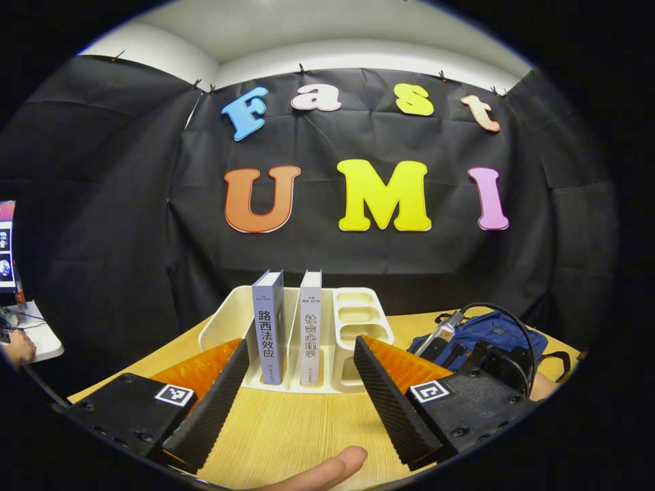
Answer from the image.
z offset the white bookshelf at 361,315 from the white book at 310,329 ... 10.7cm
the grey-blue book at 269,327 depth (from camera) ... 32.4cm
distance from camera to the point at 215,248 ... 76.0cm
camera distance the point at 151,319 minus the point at 333,406 ... 35.8cm
depth at the point at 241,251 ... 76.4cm
the point at 159,266 distance to camera ... 71.6cm
